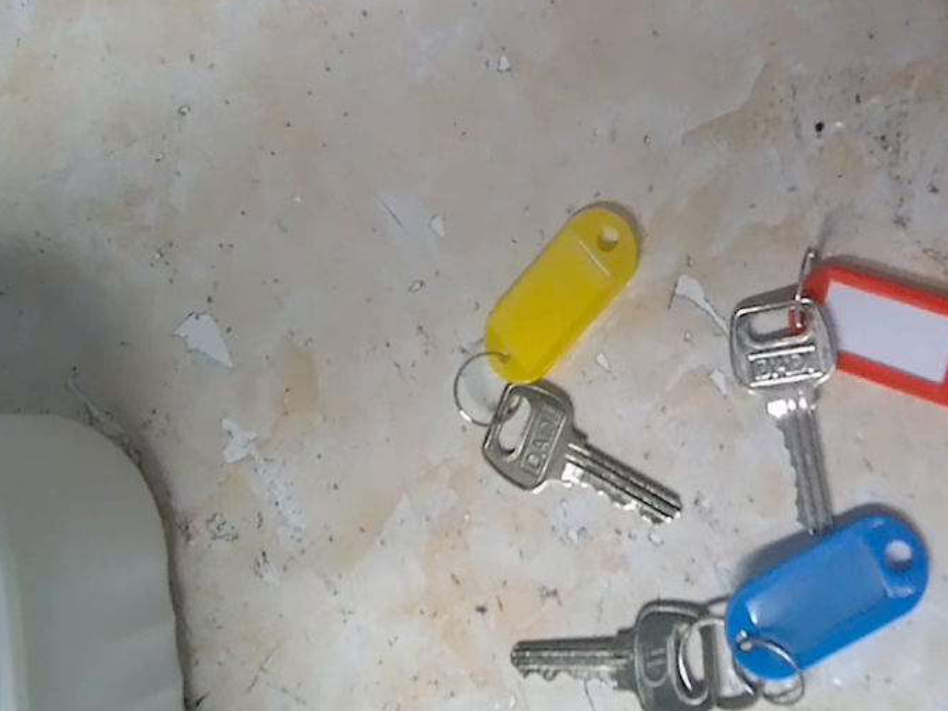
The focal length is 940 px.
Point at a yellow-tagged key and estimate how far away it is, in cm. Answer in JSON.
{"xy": [586, 263], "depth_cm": 23.6}
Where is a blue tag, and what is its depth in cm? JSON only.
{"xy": [848, 585], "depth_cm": 21.4}
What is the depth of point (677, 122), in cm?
23.5
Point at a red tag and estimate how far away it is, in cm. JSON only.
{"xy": [913, 339], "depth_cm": 21.4}
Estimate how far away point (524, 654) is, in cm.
23.7
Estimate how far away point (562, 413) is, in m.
0.238
